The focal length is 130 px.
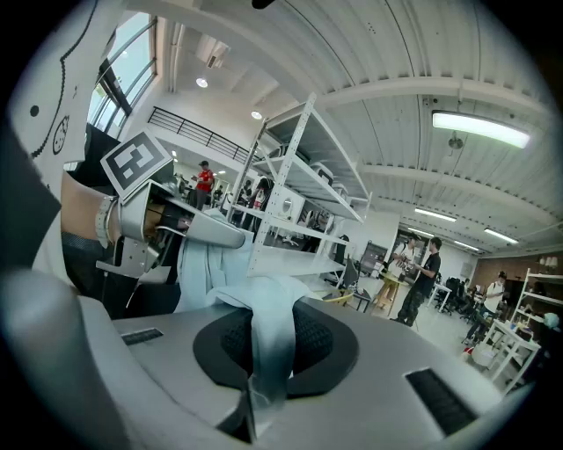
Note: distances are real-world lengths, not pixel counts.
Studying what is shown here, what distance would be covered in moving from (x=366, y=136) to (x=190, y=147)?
6.50 m

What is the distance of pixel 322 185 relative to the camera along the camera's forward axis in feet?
3.34

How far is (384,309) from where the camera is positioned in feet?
6.45

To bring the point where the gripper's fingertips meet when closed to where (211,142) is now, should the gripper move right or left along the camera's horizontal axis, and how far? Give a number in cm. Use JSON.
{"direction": "left", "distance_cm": 327.9}

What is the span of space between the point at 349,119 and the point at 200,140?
6.27 m

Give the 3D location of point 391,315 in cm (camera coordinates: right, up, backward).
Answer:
(206.3, -171.6, -179.2)

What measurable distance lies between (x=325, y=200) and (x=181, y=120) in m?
6.95

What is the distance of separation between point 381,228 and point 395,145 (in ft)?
13.44

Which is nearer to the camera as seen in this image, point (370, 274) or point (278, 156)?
point (278, 156)

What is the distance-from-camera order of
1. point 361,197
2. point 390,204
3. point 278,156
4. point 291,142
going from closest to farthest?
point 291,142 → point 278,156 → point 361,197 → point 390,204

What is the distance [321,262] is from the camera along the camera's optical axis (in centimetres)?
182.2

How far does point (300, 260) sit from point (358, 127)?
2.29 m

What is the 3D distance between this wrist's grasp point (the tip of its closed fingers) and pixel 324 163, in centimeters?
169.5

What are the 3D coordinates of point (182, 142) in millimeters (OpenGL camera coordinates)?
(-4319, 3563, -4444)

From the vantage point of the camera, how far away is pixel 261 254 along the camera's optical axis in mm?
1238

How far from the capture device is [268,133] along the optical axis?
1.19 metres

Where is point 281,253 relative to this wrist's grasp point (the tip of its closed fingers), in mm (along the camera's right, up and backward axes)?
(8, -290, -1435)

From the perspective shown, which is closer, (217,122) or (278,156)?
(278,156)

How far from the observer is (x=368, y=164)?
8.570ft

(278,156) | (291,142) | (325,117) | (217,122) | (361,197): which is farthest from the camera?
(217,122)

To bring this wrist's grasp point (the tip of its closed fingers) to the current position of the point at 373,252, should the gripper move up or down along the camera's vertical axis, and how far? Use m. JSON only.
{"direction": "down", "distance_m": 1.088}

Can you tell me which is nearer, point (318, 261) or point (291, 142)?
point (291, 142)

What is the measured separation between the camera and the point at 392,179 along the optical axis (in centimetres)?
265.8

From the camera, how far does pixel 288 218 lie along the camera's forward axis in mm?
4703

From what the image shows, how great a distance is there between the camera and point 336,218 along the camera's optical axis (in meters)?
2.45

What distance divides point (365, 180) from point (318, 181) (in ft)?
10.85

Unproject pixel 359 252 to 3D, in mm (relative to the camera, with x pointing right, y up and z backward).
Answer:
(3272, -1192, -5091)
